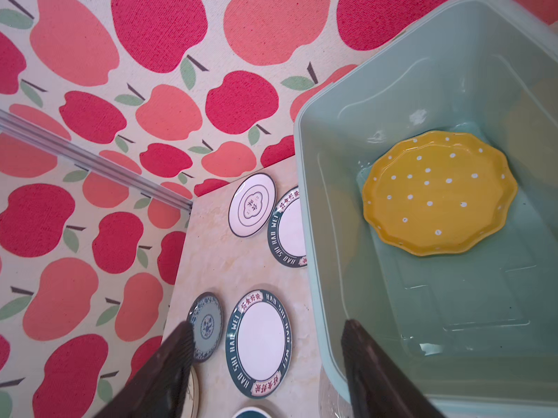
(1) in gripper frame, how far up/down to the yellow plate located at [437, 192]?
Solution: down 6.6 cm
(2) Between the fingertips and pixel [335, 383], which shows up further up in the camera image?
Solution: the fingertips
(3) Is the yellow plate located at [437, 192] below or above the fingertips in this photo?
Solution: above
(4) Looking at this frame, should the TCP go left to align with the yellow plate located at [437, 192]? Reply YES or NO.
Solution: NO
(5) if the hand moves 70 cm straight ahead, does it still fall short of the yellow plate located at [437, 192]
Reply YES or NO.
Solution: NO
